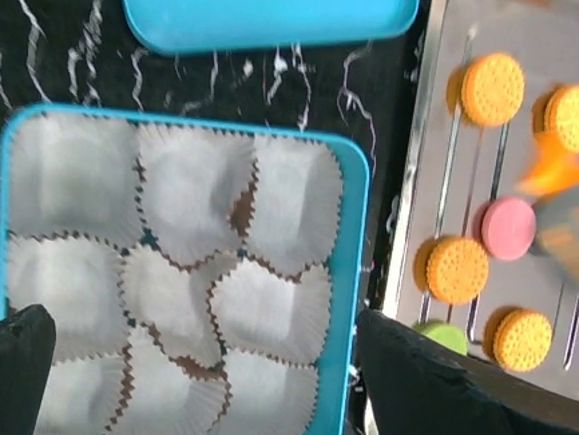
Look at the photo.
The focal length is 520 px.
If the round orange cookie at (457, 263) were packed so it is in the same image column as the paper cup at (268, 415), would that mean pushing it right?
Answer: no
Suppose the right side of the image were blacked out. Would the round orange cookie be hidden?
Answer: yes
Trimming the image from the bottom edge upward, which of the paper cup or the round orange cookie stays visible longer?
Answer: the round orange cookie
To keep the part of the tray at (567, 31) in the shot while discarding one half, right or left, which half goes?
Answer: left
